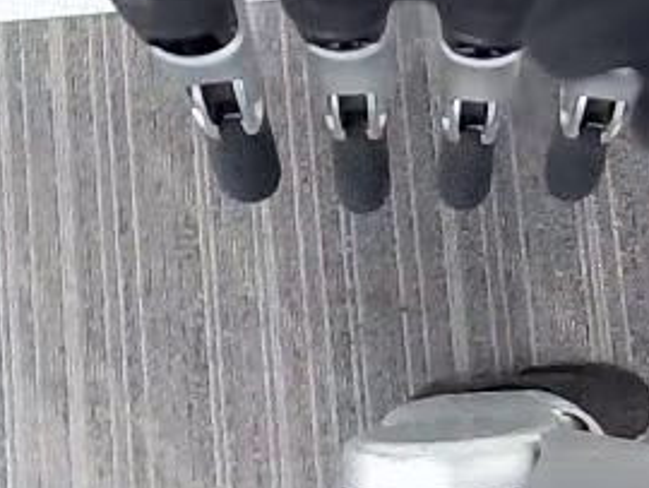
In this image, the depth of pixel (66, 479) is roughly 557 millimeters.
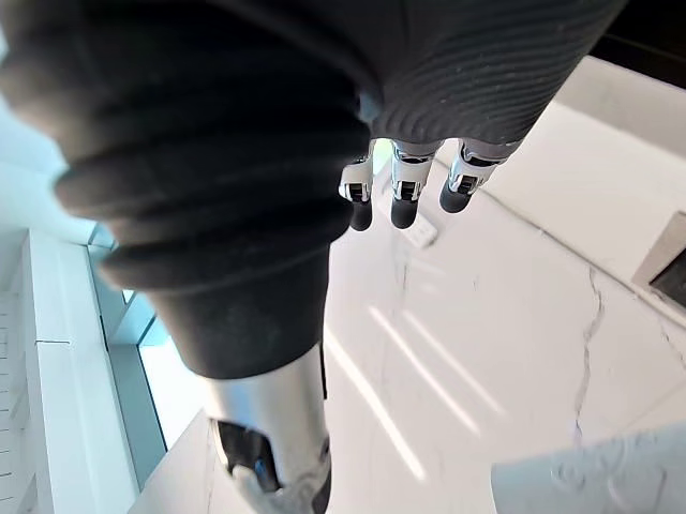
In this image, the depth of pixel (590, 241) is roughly 484 millimeters.
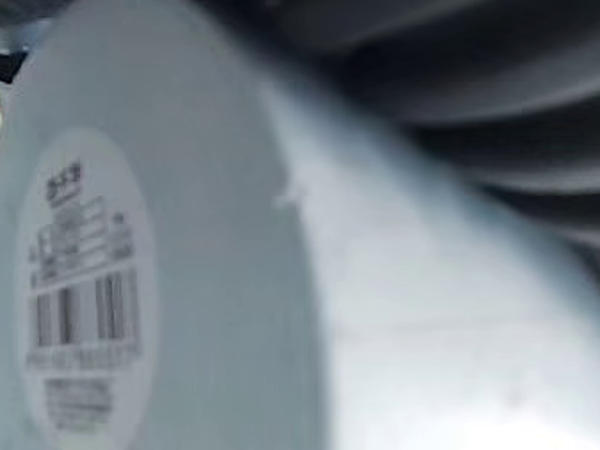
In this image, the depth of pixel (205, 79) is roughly 58 millimeters.
